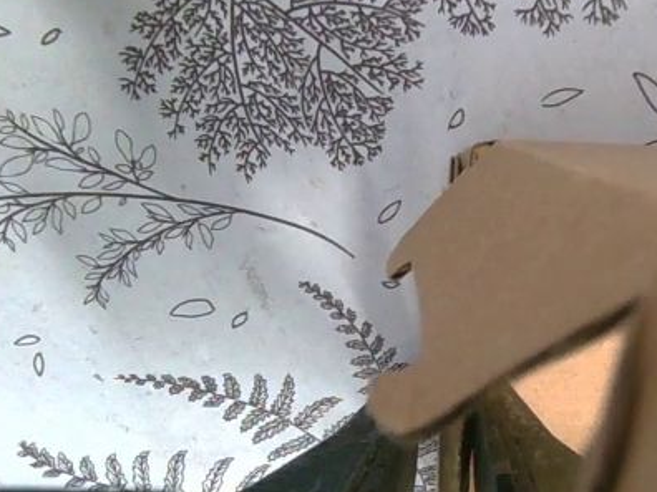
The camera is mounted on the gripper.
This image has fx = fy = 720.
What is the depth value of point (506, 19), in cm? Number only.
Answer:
12.4
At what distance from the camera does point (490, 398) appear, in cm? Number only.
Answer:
12.4
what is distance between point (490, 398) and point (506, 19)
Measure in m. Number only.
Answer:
0.067
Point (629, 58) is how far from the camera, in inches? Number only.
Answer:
4.9
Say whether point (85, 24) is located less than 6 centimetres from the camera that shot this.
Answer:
No.
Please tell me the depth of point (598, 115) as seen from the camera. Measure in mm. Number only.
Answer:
128
